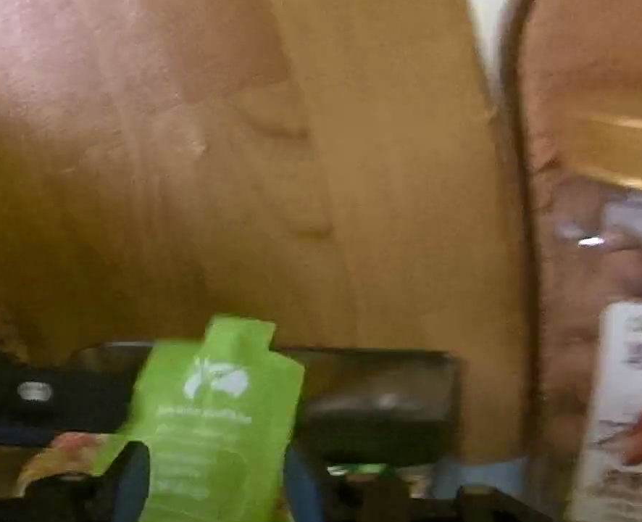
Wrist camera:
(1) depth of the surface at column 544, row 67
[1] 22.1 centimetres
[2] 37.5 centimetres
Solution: [1] 22.1 centimetres
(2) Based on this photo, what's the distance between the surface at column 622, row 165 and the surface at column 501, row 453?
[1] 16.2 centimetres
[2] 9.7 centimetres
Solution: [1] 16.2 centimetres
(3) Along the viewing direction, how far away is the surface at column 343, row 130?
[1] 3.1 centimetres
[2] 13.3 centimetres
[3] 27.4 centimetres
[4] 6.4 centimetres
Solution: [3] 27.4 centimetres
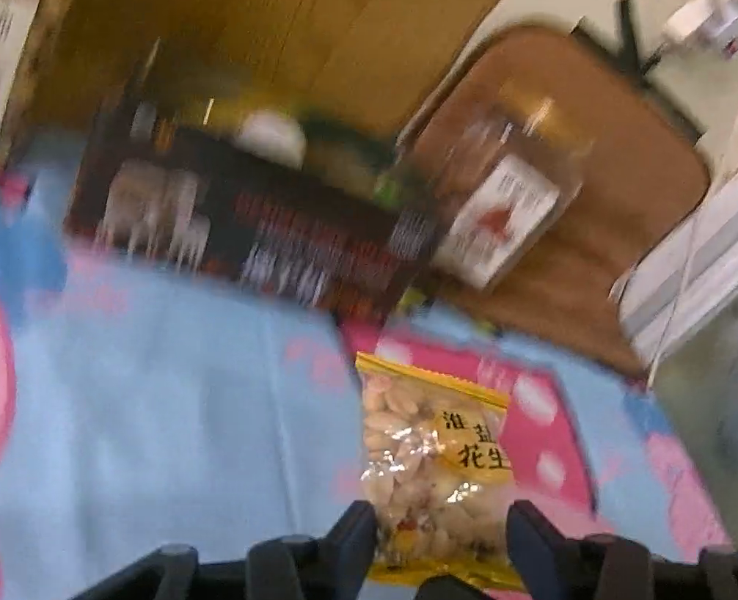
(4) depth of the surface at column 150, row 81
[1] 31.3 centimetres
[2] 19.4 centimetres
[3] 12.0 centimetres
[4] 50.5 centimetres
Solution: [1] 31.3 centimetres
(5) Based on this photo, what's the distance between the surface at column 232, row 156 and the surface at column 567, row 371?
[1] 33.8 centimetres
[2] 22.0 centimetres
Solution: [1] 33.8 centimetres
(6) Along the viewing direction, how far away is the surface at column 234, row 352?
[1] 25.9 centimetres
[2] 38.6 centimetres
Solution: [1] 25.9 centimetres
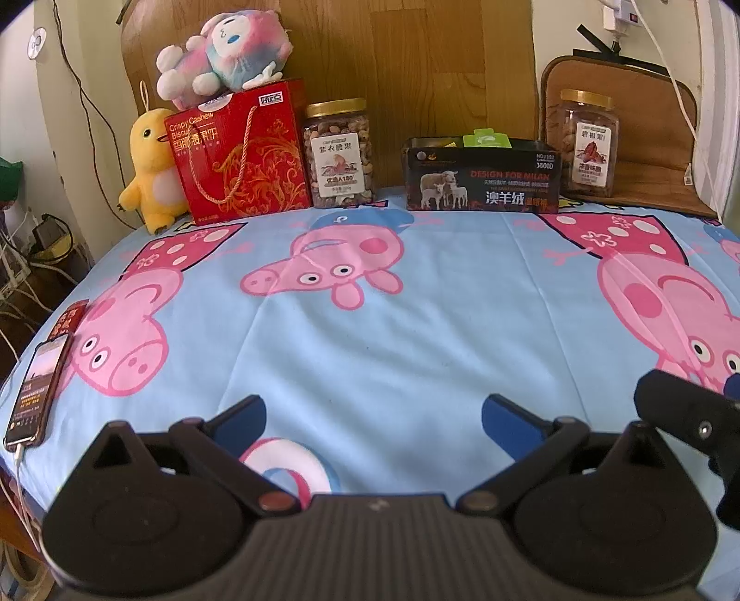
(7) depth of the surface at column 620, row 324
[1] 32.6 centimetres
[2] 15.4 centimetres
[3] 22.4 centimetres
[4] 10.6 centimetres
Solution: [3] 22.4 centimetres
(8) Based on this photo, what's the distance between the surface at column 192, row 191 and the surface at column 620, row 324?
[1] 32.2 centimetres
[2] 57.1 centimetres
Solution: [2] 57.1 centimetres
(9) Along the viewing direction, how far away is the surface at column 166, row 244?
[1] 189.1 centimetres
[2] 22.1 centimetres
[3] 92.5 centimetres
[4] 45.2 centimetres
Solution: [4] 45.2 centimetres
